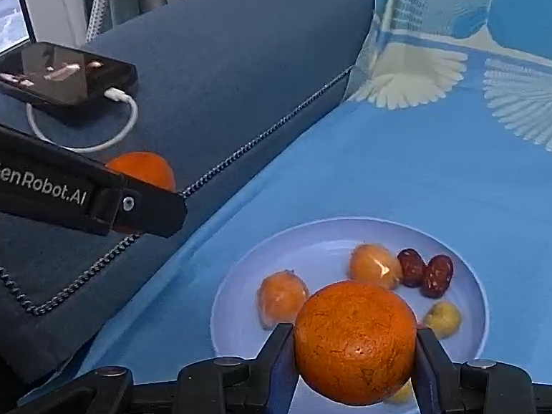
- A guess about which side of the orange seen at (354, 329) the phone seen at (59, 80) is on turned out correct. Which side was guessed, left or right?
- Left
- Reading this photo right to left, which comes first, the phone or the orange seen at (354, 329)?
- The orange
